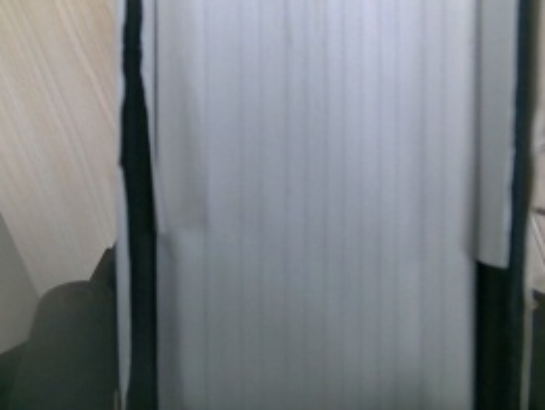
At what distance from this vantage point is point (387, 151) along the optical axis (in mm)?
62

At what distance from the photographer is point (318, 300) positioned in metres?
0.06

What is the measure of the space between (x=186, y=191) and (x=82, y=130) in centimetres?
22.1

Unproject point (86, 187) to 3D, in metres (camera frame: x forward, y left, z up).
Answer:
(0.257, 0.110, 0.010)

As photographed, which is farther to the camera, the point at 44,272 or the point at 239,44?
the point at 44,272

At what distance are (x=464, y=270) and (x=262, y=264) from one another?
0.089 feet

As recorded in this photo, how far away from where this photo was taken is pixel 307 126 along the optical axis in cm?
6.1

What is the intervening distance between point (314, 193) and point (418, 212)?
1.4 centimetres

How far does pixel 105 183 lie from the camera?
10.13 inches

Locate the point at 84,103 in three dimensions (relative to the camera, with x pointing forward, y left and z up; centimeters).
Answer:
(25.2, 10.9, 5.9)

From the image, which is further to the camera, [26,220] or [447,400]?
[26,220]

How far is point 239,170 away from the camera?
6.1cm

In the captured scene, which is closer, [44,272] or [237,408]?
[237,408]

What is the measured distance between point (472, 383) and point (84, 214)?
23.9 cm

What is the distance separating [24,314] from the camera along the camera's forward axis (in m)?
0.35

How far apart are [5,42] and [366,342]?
27.0cm

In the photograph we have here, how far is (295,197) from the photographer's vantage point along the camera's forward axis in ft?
0.20

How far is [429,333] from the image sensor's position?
6.4cm

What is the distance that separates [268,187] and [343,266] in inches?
0.58

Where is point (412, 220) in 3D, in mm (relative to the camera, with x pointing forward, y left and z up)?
(63, -19, -2)

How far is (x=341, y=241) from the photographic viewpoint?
0.06m
